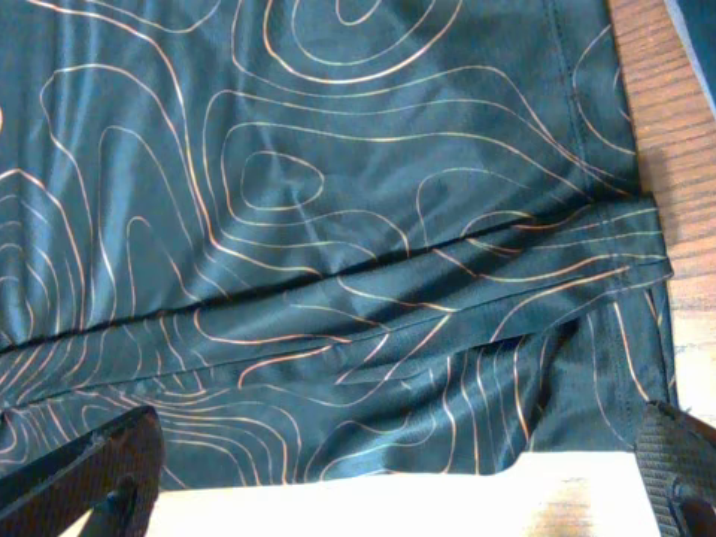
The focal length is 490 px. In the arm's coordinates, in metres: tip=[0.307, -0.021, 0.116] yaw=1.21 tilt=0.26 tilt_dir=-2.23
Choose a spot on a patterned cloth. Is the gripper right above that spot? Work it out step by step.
Patterned cloth: at (291, 230)
Where the gripper would land: (469, 247)
Error right in the picture ≈ -0.085 m
Error up in the picture ≈ 0.001 m
Picture right, in the arm's axes = (cos(yaw), sin(yaw)) = (cos(1.21), sin(1.21)) = (0.353, 0.936)
Picture up, in the arm's axes = (-sin(yaw), cos(yaw)) = (-0.936, 0.353)
Move = error right × picture right + error up × picture up = -0.085 × (0.353, 0.936) + 0.001 × (-0.936, 0.353) = (-0.031, -0.079) m
Target = tip + move = (0.307, -0.021) + (-0.031, -0.079) = (0.276, -0.100) m
Length of the move = √((-0.031)² + (-0.079)²) = 0.085 m
Lined up (within 0.02 m)? 0.085 ≥ 0.02, so no
